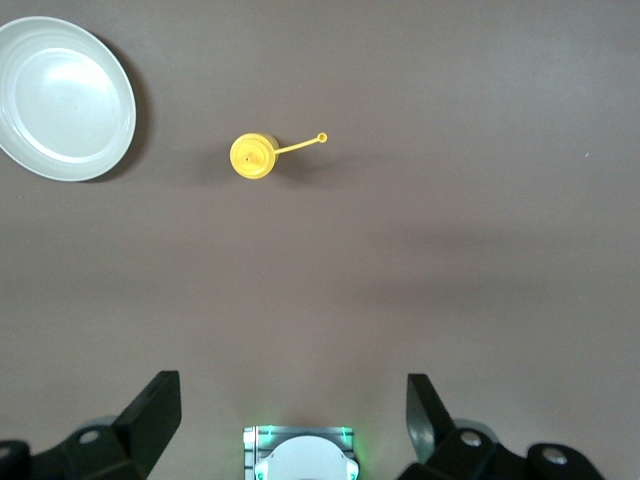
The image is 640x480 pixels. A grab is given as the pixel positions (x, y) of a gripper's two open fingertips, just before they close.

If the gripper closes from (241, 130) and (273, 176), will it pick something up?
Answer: Yes

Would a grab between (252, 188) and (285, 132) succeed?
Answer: Yes

